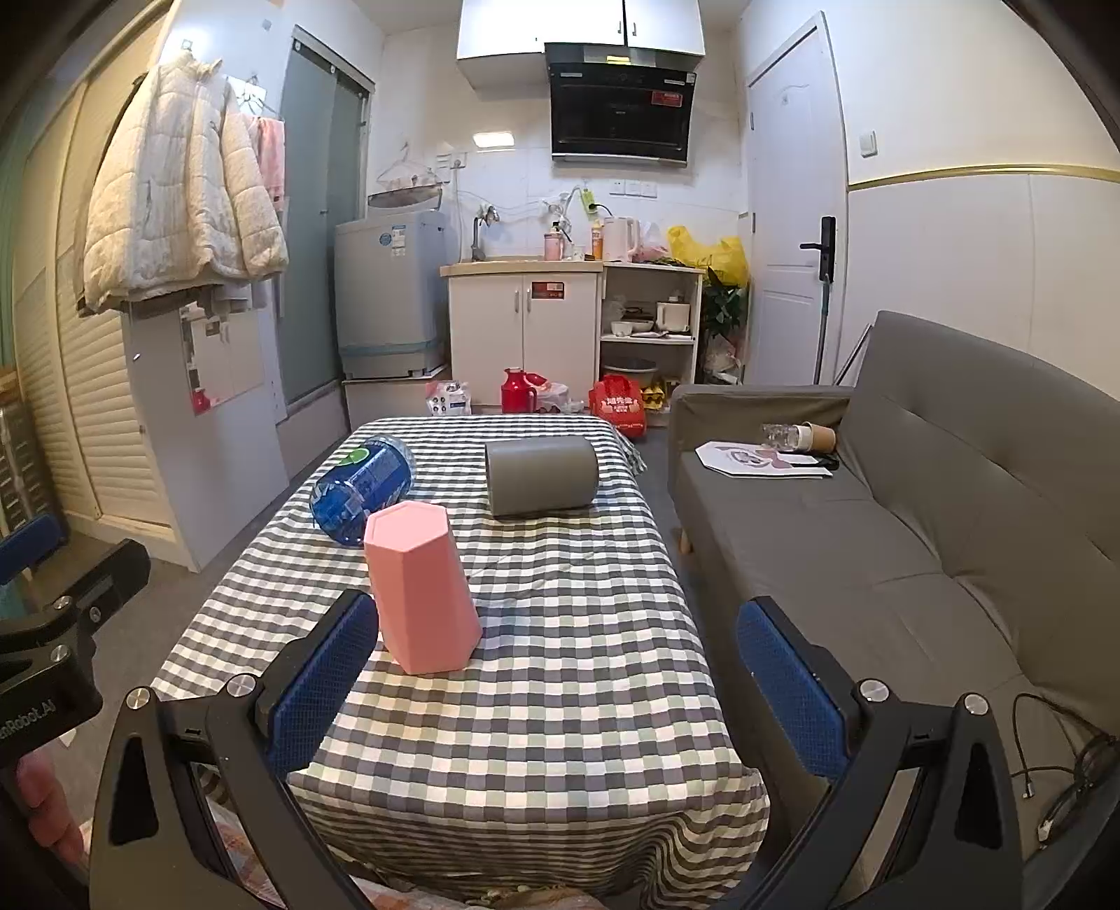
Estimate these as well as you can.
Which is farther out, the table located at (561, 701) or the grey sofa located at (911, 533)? That would be the grey sofa.
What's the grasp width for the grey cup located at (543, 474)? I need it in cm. Something like 7.4 centimeters.
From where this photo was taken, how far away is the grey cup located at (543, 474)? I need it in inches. I'd estimate 15.3 inches.
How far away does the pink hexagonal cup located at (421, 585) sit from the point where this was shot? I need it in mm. Approximately 217 millimeters.
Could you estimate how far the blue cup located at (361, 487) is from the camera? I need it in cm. Maybe 34.5 centimeters.
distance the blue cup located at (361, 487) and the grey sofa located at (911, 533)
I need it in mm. roughly 1008 millimeters
